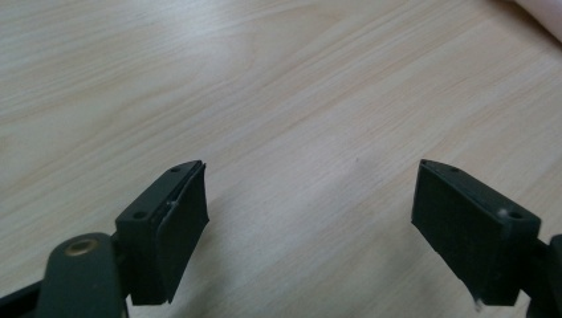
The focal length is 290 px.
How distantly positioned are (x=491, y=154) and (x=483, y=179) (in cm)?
1.7

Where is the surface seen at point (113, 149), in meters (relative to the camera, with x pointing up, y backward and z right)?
(0.004, -0.122, -0.071)

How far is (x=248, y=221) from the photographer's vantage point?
111 millimetres

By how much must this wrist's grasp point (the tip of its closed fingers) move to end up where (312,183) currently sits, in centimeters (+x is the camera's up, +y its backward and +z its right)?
(-0.4, -0.7, 0.3)

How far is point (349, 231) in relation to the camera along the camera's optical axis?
11.1 centimetres

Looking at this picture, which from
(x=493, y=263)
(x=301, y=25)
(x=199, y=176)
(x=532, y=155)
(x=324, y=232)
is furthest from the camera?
(x=301, y=25)

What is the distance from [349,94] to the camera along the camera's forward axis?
14.4 centimetres

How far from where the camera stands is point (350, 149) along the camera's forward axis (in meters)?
0.129

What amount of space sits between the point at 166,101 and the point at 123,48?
44mm

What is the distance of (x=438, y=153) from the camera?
131 mm

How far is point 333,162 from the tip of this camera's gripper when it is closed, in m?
0.019

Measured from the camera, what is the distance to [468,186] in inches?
2.97

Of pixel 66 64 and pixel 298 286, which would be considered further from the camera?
pixel 66 64

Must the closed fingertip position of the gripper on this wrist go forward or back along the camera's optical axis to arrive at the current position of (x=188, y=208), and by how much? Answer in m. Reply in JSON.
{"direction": "back", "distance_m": 0.034}

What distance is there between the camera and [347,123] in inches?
5.34

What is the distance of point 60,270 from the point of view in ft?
0.175

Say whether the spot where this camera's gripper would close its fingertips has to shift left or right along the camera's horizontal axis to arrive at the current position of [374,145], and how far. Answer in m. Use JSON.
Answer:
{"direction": "right", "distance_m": 0.032}

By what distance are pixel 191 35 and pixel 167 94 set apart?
4.2 cm

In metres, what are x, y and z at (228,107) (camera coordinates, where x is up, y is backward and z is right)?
(0.024, -0.136, -0.024)

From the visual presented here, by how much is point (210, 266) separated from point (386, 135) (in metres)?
0.095

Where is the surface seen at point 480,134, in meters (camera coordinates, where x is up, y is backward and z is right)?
(0.012, -0.137, 0.097)

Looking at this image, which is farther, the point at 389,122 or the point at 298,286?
the point at 389,122

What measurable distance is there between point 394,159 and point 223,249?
8.2cm

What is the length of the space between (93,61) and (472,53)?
8.15 inches

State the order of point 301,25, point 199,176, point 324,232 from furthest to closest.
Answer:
point 301,25
point 324,232
point 199,176

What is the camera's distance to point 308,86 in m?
0.145

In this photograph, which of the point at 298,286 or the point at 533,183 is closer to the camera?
the point at 298,286
